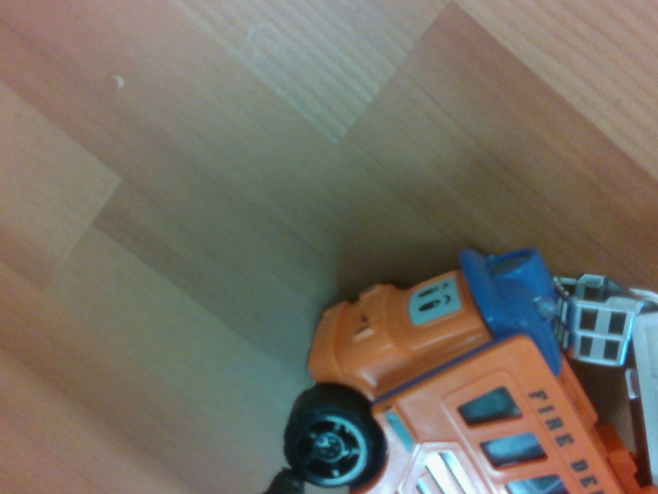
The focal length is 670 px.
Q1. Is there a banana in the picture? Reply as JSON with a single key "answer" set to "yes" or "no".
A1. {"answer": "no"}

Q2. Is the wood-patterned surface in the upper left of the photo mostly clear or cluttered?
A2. It is mostly clear.

Q3. What's the camera depth reading for point (515, 69) (centimeters)? No need to be exact. Don't use digits.
A3. fourteen centimetres

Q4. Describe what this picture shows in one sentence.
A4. An orange toy fire truck with a blue part and black wheels is on a wood-patterned surface, near the lower right of the picture.

Q5. Work out whether point (295, 274) or point (619, 52) is the more distant one.
A5. point (295, 274)

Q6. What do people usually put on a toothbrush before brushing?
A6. Toothpaste

